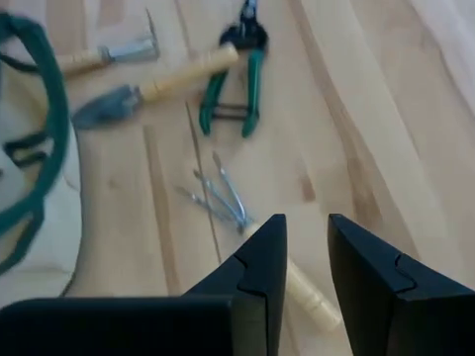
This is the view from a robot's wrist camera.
If something is placed just left of the trowel at x=126, y=97 in the picture, is it on the side of the trowel at x=126, y=97 that faces the wooden-handled fork at x=230, y=208?
Options: yes | no
-> no
I want a half-size crop that excludes the trowel at x=126, y=97. Which half do I discard, left or right?
Options: left | right
-> left
To keep the wooden-handled fork at x=230, y=208 from colliding with the handle at x=308, y=290, which sideways direction in the image should it not be moved, left or right?
Options: left | right
-> right
